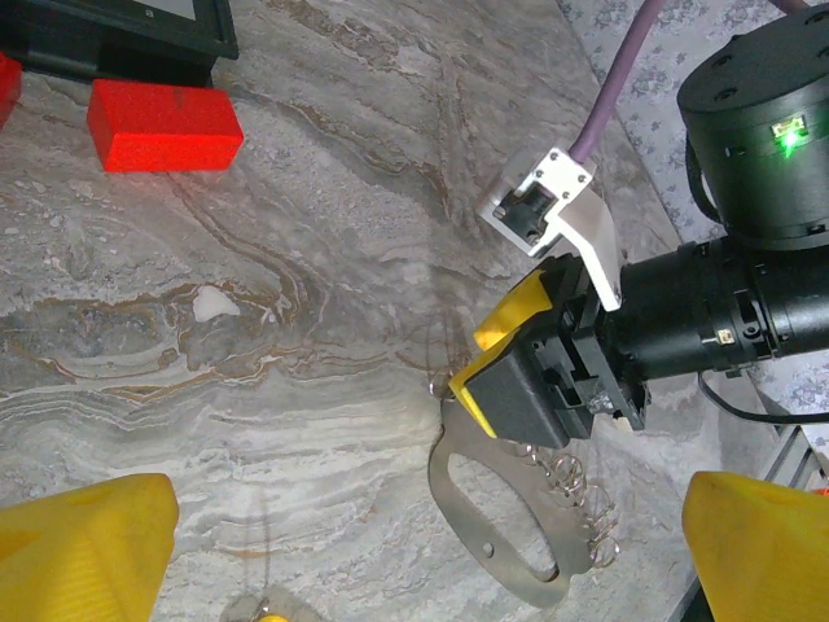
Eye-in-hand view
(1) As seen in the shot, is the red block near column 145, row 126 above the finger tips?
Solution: Yes.
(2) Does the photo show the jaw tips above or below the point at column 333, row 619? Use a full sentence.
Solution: The jaw tips appear above the point at column 333, row 619 in the photo.
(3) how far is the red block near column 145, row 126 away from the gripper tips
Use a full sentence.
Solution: Measured from the fingertips, the red block near column 145, row 126 is 8.5 in away.
